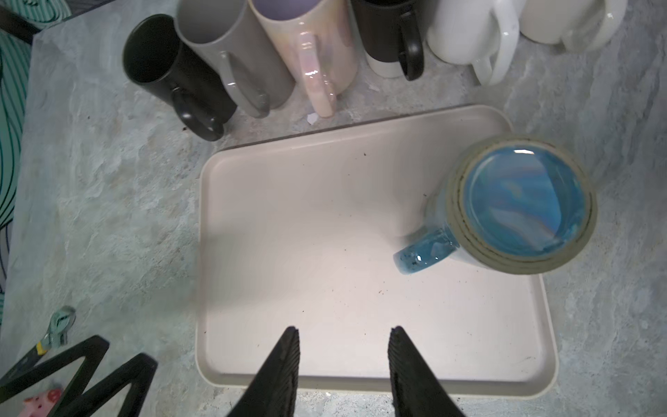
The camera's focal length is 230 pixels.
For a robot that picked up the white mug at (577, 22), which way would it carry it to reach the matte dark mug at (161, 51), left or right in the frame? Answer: Left.
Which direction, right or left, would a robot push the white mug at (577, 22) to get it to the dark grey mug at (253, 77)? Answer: Left.
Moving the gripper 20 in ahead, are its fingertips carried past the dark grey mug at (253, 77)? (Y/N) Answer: Y.
